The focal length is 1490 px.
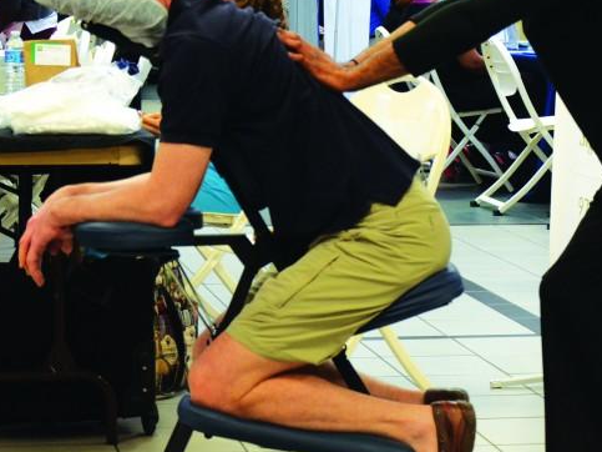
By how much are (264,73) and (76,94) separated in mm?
1181

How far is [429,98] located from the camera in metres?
4.10

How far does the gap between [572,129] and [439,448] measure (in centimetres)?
159

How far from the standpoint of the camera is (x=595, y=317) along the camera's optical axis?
3044mm

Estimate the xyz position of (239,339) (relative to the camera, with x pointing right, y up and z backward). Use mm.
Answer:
(-114, -211, -2810)

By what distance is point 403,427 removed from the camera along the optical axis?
2.87 meters

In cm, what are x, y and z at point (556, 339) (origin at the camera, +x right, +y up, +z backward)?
(53, -23, -308)

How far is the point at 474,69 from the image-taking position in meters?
8.58

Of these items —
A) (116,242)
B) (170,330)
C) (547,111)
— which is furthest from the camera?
(547,111)

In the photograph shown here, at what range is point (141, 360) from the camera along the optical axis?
3.87 metres

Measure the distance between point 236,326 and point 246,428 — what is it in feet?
0.63

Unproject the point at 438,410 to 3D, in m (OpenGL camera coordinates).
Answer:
(0.27, -0.36, -2.91)

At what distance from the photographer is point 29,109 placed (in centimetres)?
373

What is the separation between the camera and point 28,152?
12.2 feet

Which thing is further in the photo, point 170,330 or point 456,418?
point 170,330

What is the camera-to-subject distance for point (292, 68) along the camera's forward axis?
278 cm

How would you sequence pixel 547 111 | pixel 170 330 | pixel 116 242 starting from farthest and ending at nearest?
pixel 547 111 > pixel 170 330 > pixel 116 242

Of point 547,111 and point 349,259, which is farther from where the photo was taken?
point 547,111

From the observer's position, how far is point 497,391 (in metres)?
4.40

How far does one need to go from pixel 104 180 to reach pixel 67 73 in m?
0.43

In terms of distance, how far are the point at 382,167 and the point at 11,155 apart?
1230 millimetres

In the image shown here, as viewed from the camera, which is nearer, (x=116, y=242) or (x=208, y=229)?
(x=116, y=242)

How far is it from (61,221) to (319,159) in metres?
0.51
